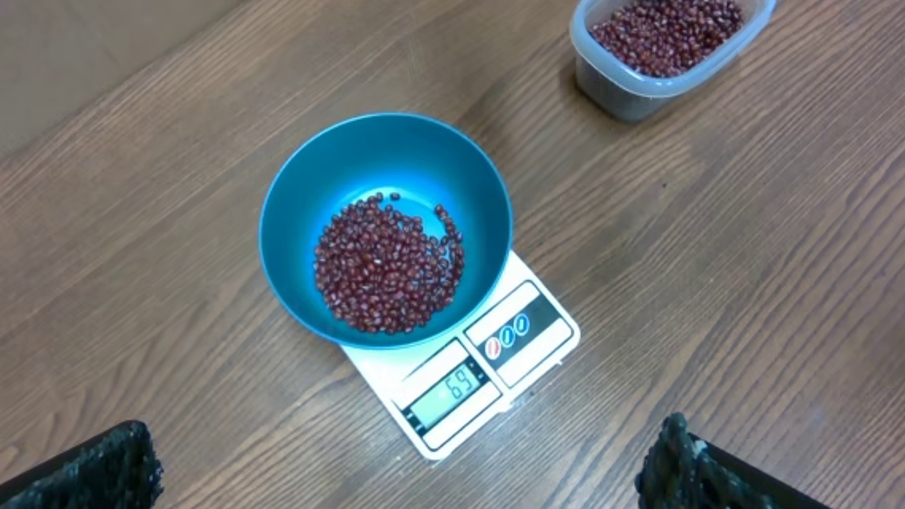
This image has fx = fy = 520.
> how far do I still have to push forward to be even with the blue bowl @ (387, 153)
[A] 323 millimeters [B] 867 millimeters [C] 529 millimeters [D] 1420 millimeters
[A] 323 millimeters
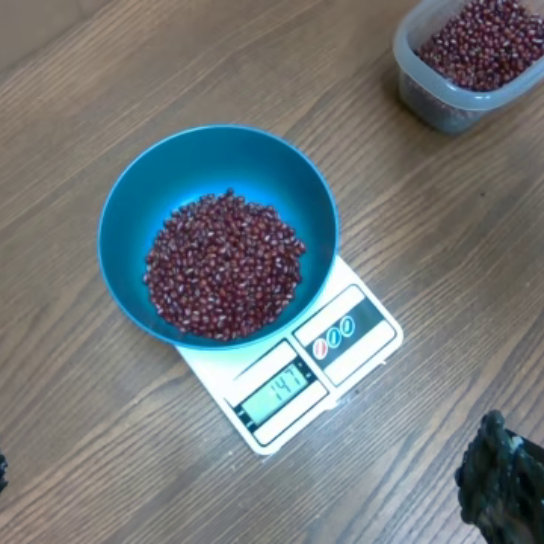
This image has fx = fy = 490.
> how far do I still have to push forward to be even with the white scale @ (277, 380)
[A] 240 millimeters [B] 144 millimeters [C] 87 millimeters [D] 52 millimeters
[A] 240 millimeters
